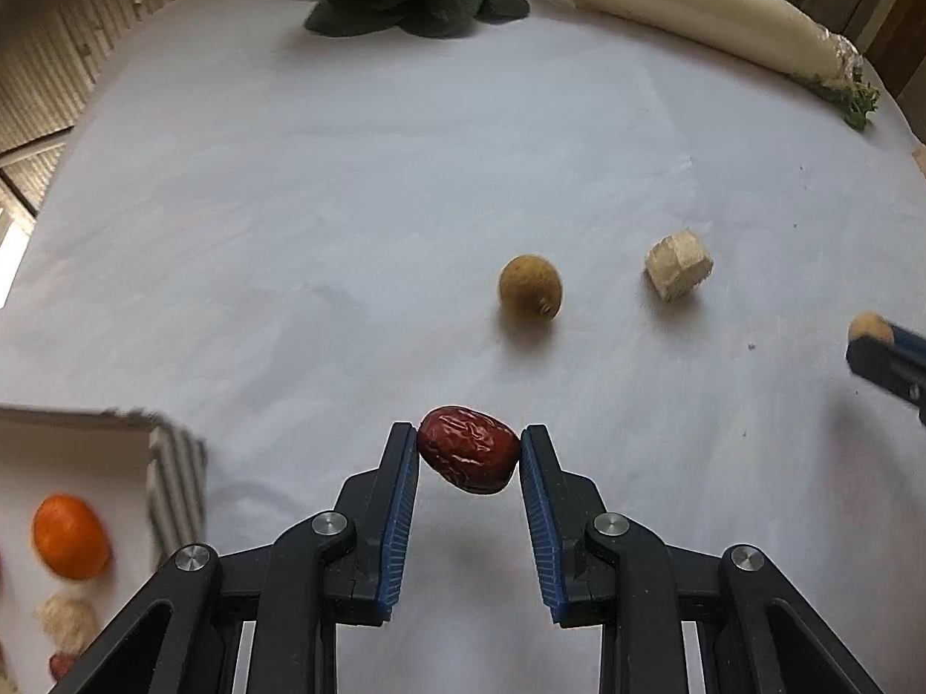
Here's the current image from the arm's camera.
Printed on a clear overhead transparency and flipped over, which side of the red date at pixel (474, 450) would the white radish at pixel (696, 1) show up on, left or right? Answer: Left.
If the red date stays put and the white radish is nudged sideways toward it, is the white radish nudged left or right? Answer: Left.
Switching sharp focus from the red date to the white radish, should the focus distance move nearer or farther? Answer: Farther.
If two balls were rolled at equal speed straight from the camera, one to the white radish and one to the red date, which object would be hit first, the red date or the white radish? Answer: The red date.
